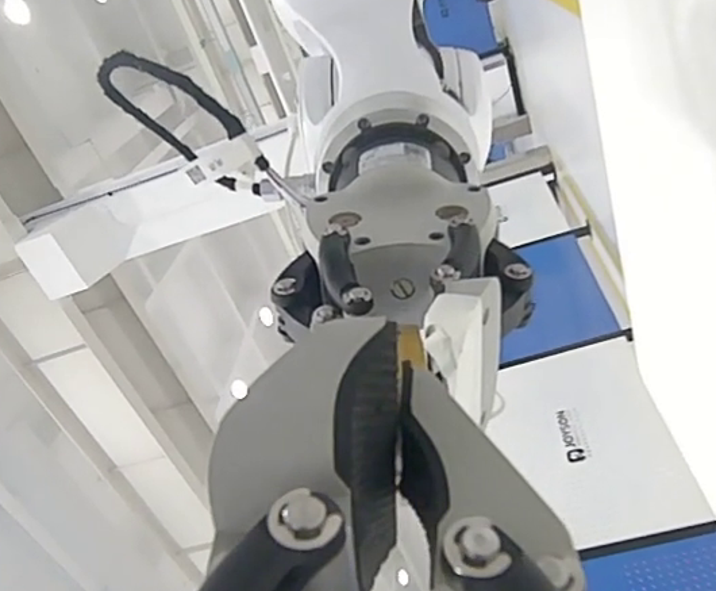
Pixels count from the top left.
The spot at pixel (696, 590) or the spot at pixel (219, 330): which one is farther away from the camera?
the spot at pixel (219, 330)

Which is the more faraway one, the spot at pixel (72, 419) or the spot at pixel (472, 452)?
the spot at pixel (72, 419)

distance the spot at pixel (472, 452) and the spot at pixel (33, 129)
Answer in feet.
around 17 ft

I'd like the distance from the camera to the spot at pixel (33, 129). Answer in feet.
around 15 ft

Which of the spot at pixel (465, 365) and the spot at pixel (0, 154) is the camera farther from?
the spot at pixel (0, 154)

